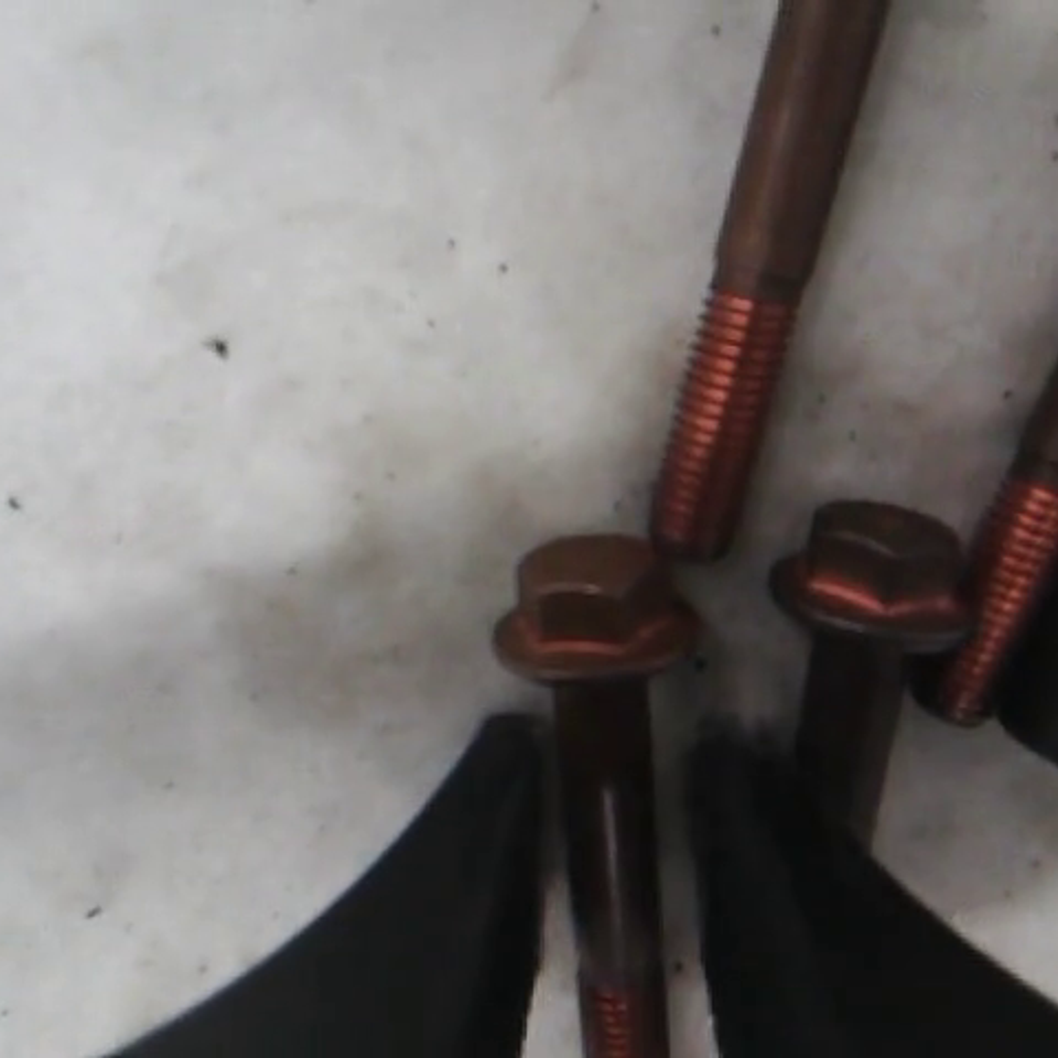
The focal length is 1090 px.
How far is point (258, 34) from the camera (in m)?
0.100
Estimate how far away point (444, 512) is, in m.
0.112
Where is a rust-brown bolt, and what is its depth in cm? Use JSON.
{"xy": [871, 585], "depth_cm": 10.2}
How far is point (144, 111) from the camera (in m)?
0.101
